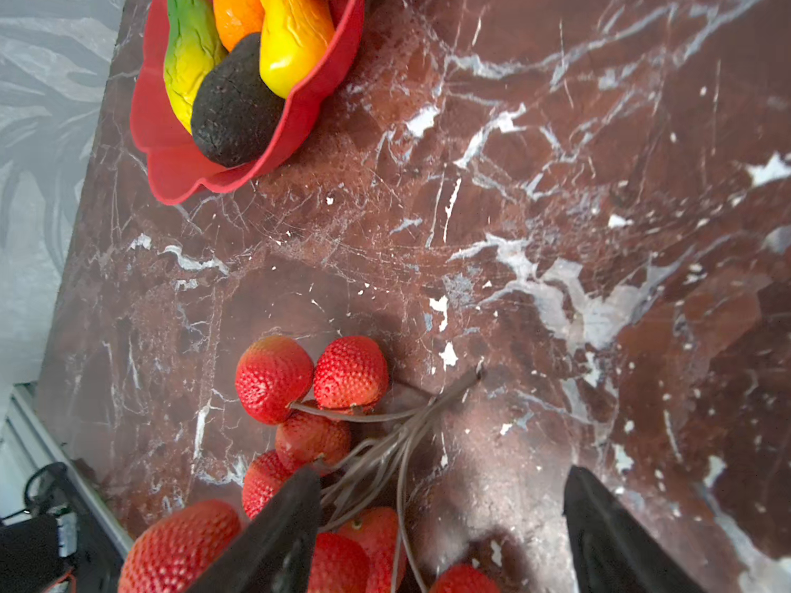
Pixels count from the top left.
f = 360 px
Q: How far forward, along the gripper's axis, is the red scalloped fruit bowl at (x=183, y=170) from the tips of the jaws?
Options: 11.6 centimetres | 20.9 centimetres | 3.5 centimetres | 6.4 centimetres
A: 20.9 centimetres
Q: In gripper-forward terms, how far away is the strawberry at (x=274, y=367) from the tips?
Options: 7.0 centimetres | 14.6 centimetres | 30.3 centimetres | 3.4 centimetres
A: 7.0 centimetres
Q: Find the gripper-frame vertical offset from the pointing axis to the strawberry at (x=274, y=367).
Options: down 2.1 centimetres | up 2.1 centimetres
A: down 2.1 centimetres
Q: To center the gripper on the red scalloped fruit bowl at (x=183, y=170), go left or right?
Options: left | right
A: left
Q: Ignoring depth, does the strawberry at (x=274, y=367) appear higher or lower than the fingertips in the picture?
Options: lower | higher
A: higher
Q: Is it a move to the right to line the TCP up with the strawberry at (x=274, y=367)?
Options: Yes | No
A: No
